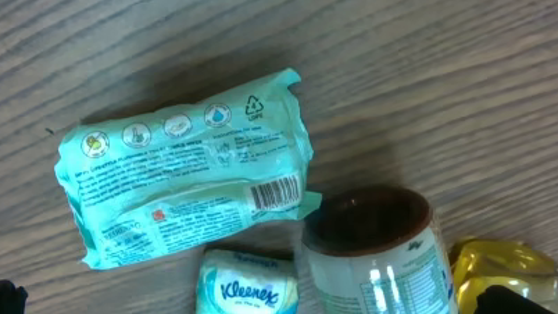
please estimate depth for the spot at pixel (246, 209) about 224mm
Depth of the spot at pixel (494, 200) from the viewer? about 268mm
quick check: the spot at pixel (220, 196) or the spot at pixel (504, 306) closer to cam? the spot at pixel (504, 306)
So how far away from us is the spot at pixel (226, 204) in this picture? about 222mm
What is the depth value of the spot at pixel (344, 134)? about 245mm
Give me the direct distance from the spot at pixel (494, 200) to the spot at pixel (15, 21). about 275mm
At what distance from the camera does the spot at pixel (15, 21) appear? about 208mm
